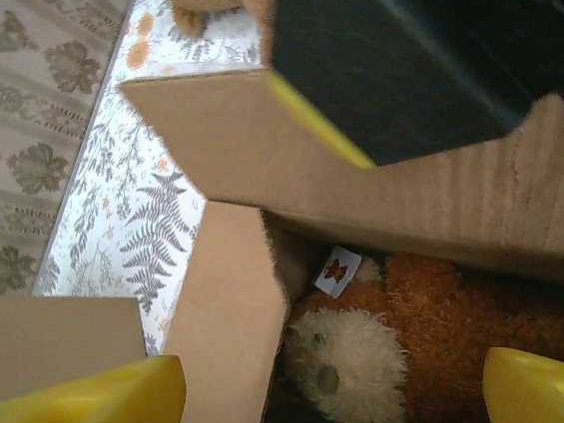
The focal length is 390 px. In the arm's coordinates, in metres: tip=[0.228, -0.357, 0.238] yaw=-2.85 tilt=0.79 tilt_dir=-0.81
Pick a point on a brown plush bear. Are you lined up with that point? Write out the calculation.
Brown plush bear: pixel (399, 328)
Spot straight below the gripper: (429, 342)
Offset right in the picture ≈ -0.015 m
Offset up in the picture ≈ 0.008 m
Picture right, in the arm's axes = (cos(yaw), sin(yaw)) = (cos(-2.85), sin(-2.85)) = (-0.958, -0.287)
Picture up, in the arm's axes = (-sin(yaw), cos(yaw)) = (0.287, -0.958)
Move = offset right × picture right + offset up × picture up = -0.015 × (-0.958, -0.287) + 0.008 × (0.287, -0.958) = (0.017, -0.003) m
New position = tip + move = (0.228, -0.357) + (0.017, -0.003) = (0.245, -0.360) m
Length of the move = √(0.017² + (-0.003)²) = 0.017 m
Lined up (within 0.02 m)? 0.017 < 0.02, so yes
